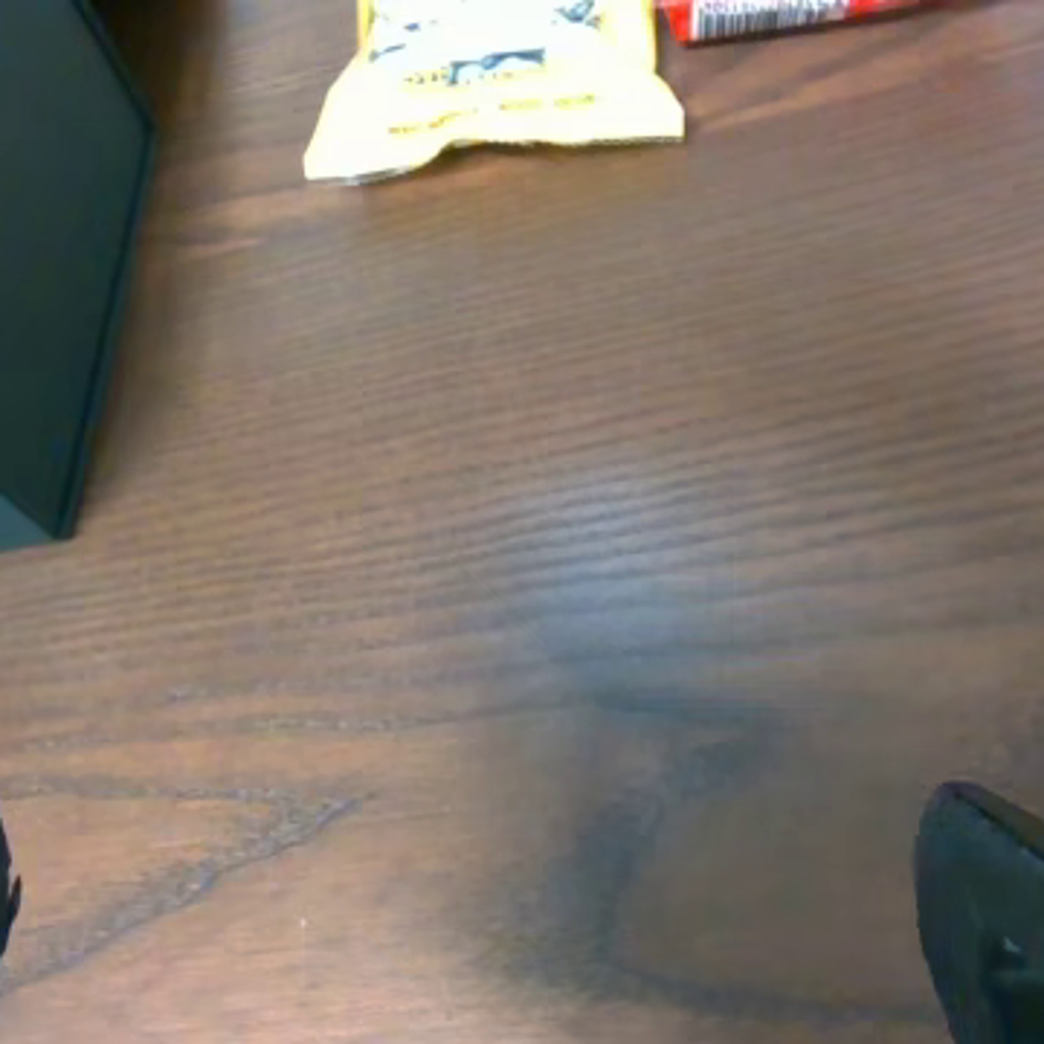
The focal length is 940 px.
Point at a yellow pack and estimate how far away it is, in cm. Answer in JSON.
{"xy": [477, 71], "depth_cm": 27.6}
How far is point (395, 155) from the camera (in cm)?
28.1
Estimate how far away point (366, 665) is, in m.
0.213
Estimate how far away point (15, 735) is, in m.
0.227
